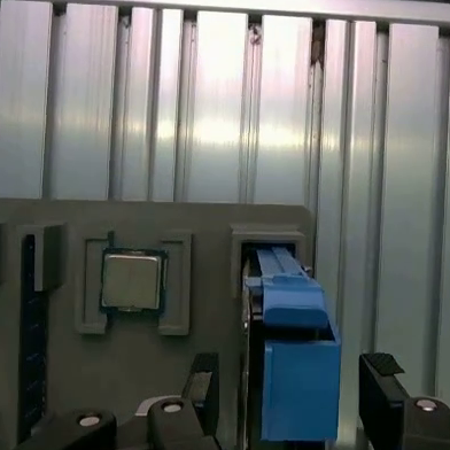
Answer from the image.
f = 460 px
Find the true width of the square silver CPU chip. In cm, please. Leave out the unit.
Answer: 3.4
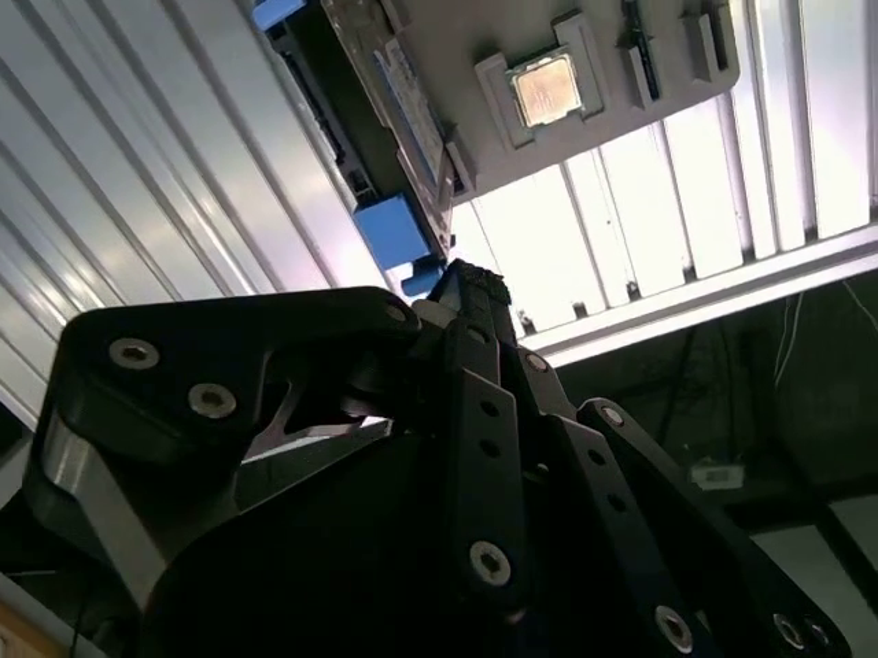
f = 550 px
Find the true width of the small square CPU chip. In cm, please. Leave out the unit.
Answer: 3.3
